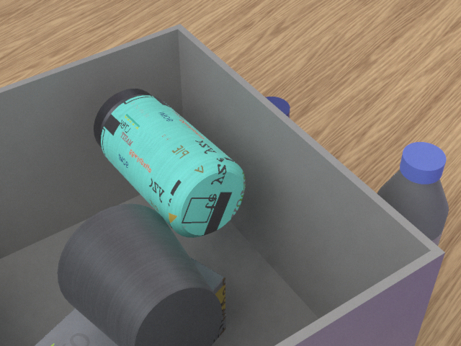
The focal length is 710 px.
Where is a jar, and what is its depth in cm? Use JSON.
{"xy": [169, 162], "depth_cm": 48.0}
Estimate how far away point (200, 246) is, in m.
0.637
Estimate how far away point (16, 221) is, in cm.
61.2
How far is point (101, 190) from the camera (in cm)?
65.0
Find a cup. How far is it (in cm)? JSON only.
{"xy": [137, 280], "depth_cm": 41.6}
